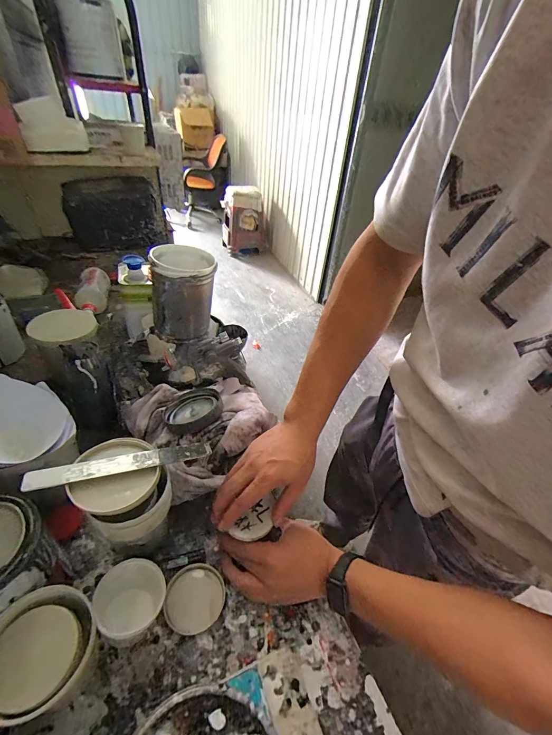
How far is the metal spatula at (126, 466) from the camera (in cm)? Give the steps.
Opposite edges: (20, 483), (210, 449)
Actual size ≈ 22.7 cm
Apparent size = √((210 - 20)² + (483 - 449)²) = 193 px
Focal length ≈ 320 px
Depth = focal length × actual size / apparent size = 320 × 22.7 / 193 = 37.6 cm
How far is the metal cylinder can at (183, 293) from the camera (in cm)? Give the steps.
Opposite edges: (182, 244), (182, 342)
Actual size ≈ 14.8 cm
Apparent size = 342 - 244 = 98 px
Depth = focal length × actual size / apparent size = 320 × 14.8 / 98 = 48.3 cm
